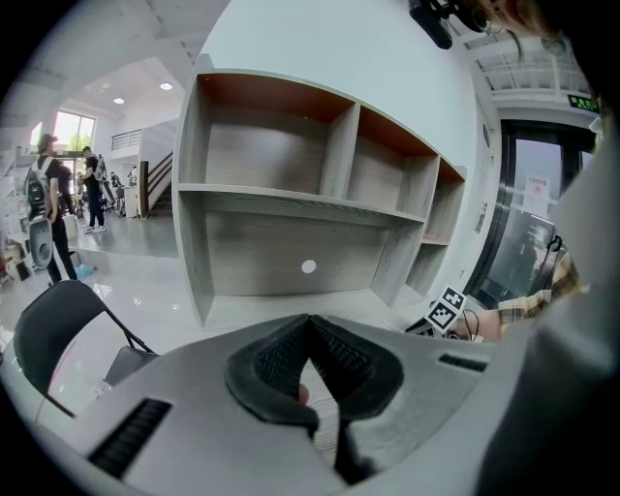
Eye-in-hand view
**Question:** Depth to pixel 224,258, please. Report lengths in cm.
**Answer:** 38.5

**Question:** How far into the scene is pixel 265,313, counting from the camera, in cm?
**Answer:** 39.7

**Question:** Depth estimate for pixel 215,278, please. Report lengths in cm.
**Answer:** 39.7

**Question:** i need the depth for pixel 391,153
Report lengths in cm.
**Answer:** 41.4

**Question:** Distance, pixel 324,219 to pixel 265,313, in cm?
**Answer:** 32.7

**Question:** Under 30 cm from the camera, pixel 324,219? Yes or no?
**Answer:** No.

